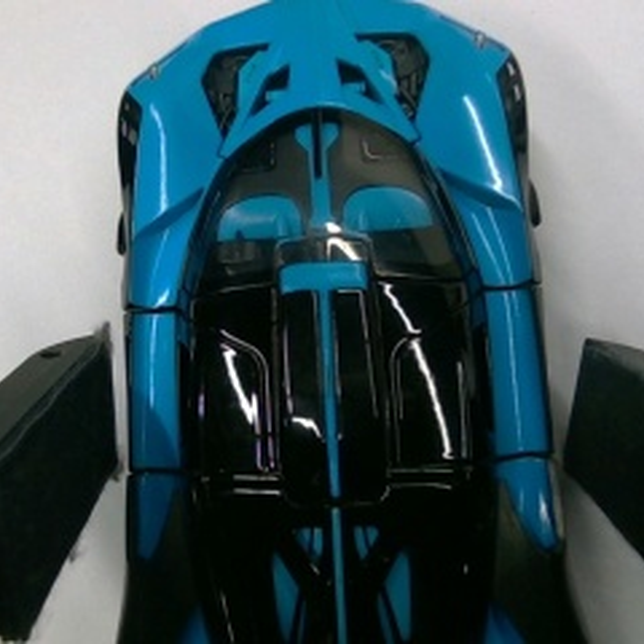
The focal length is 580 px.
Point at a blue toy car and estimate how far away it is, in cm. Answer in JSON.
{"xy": [342, 519], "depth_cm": 6.9}
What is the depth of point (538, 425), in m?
0.07
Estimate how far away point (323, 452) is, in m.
0.07
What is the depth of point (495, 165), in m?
0.09
